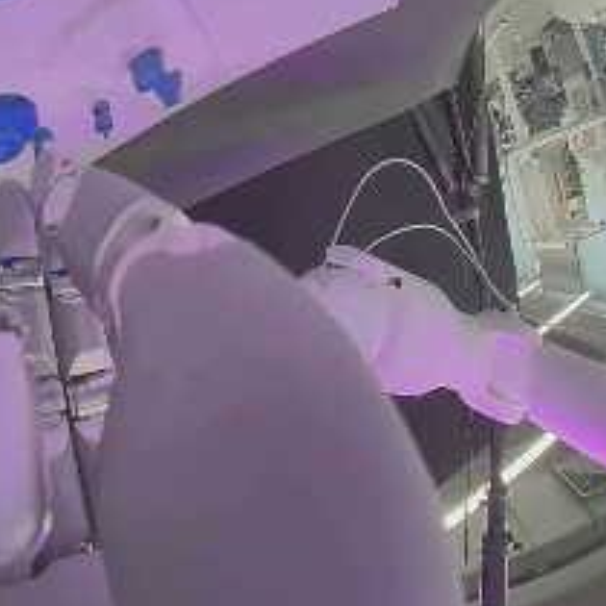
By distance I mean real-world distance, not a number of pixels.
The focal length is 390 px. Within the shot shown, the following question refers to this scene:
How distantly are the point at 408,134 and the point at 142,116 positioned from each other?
23.17 inches

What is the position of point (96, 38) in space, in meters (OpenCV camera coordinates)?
(-0.111, -0.128, 0.186)

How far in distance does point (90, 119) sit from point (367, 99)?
42.5 centimetres

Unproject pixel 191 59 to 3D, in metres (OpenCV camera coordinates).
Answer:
(-0.074, -0.147, 0.262)

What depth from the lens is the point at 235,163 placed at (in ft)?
1.999

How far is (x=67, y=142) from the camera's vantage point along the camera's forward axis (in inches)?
11.33

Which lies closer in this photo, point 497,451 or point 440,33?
point 440,33

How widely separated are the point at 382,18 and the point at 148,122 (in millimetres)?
238

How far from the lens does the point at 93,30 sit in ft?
0.583

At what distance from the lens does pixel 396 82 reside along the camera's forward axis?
1.775ft

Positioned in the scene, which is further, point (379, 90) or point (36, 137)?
point (379, 90)

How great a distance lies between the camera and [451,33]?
440 mm

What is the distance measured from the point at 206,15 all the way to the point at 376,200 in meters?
0.585

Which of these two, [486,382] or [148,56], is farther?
[486,382]

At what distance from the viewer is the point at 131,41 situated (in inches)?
8.06

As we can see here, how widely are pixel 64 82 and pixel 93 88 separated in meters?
0.028

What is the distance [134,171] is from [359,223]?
17.91 inches

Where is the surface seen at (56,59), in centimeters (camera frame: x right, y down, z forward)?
(-14.0, -12.3, 18.4)

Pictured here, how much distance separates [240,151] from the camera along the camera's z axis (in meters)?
0.568

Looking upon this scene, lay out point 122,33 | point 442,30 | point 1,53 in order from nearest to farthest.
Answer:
point 1,53 < point 122,33 < point 442,30

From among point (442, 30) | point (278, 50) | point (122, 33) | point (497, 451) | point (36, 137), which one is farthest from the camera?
point (497, 451)

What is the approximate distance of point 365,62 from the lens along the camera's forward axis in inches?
16.77

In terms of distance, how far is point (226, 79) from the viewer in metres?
0.329
